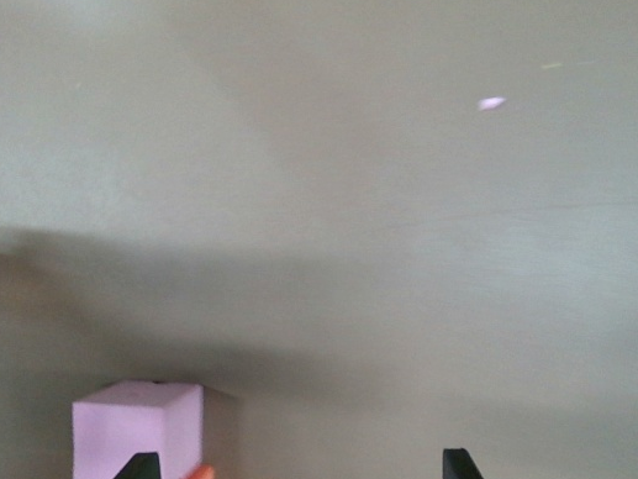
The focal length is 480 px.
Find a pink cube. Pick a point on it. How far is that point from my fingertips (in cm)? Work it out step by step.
Where the fingertips would meet: pixel (303, 456), depth ≈ 16.4 cm
Pink cube: pixel (127, 419), depth ≈ 28.3 cm
Ahead = object depth - fingertip depth = 28.3 - 16.4 = 11.9 cm
Right of the fingertips ≈ -11.2 cm
Down from the fingertips ≈ 2.2 cm
Straight-line distance = √(ahead² + right² + down²) = √(11.9² + (-11.2)² + 2.2²) = 16.5 cm
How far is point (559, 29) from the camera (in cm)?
31.4
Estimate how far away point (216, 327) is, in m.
0.344
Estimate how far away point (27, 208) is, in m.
0.354
